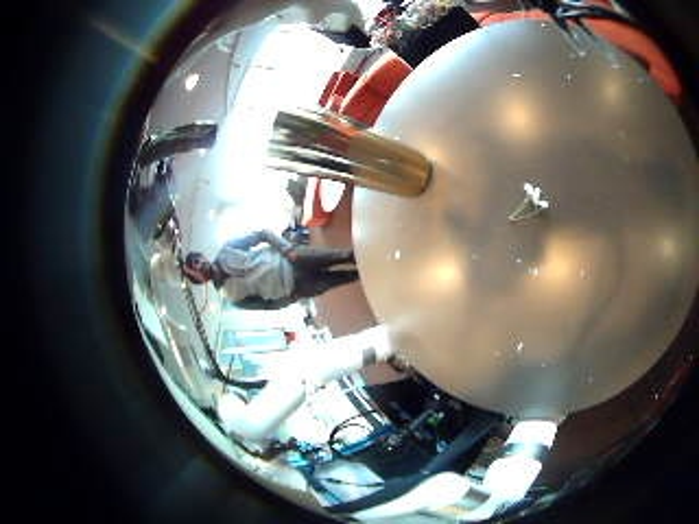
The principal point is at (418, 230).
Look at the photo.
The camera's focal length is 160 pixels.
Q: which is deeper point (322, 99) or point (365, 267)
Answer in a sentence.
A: From the camera's viewpoint, the farther of point (322, 99) and point (365, 267) is point (322, 99).
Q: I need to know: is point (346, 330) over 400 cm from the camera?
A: No.
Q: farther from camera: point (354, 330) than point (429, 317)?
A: Yes.
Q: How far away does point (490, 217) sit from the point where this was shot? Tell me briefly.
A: Point (490, 217) is at a depth of 23.9 cm.
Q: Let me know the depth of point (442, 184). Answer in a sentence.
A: In this image, the depth of point (442, 184) is roughly 30.2 cm.
